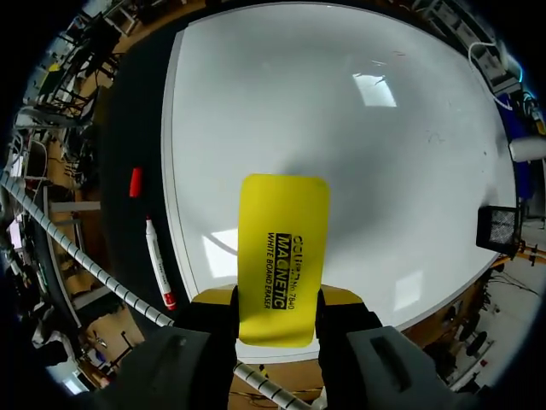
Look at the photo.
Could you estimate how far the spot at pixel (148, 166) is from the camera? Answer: 18.3 centimetres.
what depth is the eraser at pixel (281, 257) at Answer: 8.7 centimetres.
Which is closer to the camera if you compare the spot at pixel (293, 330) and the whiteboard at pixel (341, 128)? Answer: The spot at pixel (293, 330).
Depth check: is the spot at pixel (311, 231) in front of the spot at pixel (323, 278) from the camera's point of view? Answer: Yes.
